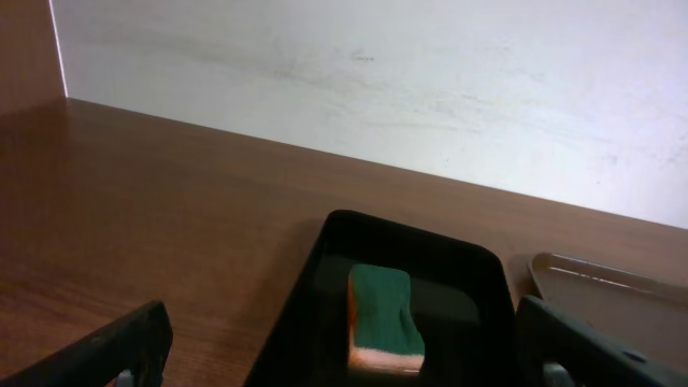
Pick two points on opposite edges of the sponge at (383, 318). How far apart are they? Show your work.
Physical size ≈ 5.3 cm
Edges: (348, 318), (412, 318)
Size in pixels = 412 - 348 = 64 px
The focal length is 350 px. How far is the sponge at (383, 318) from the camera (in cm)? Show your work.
Distance = focal length × physical size / size in pixels = 350 × 5.3 / 64 = 29.0 cm
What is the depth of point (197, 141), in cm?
58.1
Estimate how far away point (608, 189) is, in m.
0.622
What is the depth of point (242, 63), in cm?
58.7
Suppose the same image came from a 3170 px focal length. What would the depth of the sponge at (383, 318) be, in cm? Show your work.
Distance = focal length × physical size / size in pixels = 3170 × 5.3 / 64 = 262.5 cm
